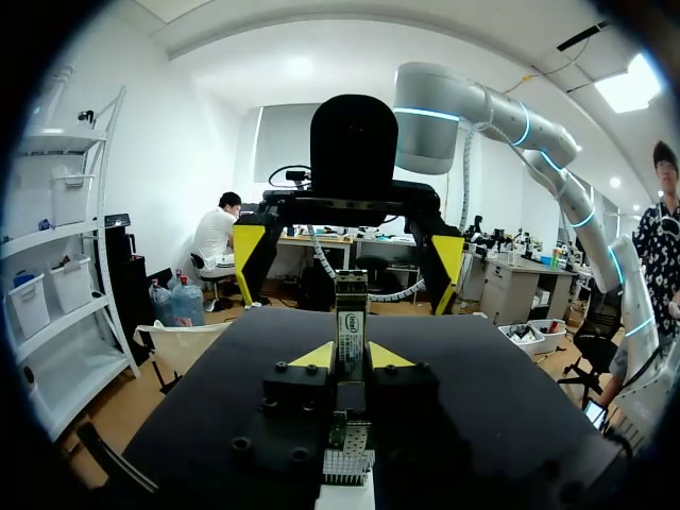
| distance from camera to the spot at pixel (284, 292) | 2.69 m |
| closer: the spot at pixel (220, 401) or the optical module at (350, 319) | The optical module at (350, 319) |
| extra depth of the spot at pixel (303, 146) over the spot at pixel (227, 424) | 2.50 m |
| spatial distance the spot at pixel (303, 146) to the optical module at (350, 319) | 3.10 m |
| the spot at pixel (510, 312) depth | 1.53 m |
